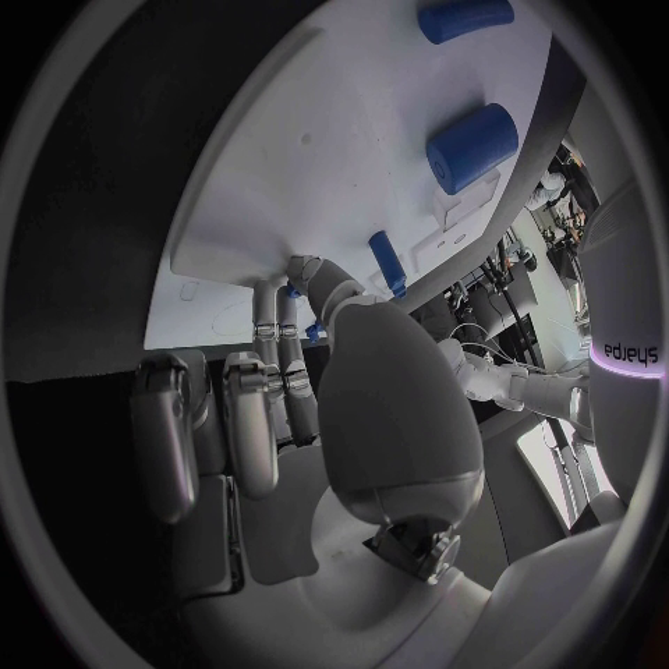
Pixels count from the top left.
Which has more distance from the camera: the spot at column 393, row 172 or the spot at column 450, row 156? the spot at column 393, row 172
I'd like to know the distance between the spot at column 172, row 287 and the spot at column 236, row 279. 4.6 cm
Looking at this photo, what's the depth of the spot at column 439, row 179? 9.5 cm
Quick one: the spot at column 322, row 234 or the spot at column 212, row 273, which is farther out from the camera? the spot at column 322, row 234
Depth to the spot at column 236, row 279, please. 10.6 cm
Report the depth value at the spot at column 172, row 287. 9.4 cm
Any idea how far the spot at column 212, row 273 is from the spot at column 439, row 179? 15.0 cm
